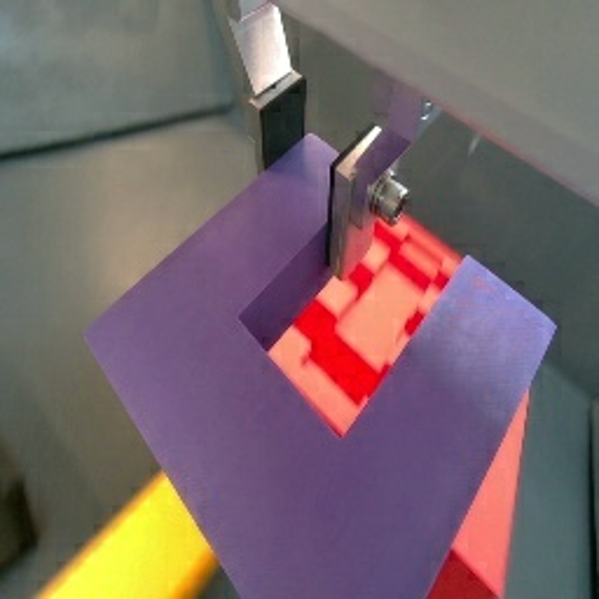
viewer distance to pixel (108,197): 35.1 cm
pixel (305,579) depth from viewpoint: 7.7 cm
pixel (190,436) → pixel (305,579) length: 3.6 cm
